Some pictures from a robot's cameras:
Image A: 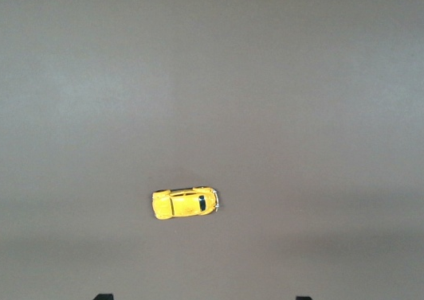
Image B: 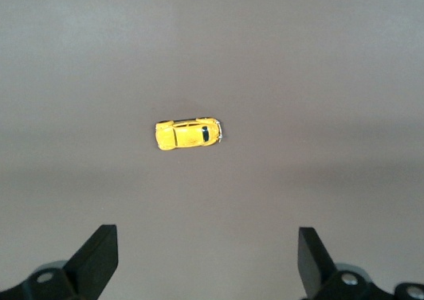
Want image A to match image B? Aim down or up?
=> down
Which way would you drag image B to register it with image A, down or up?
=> down
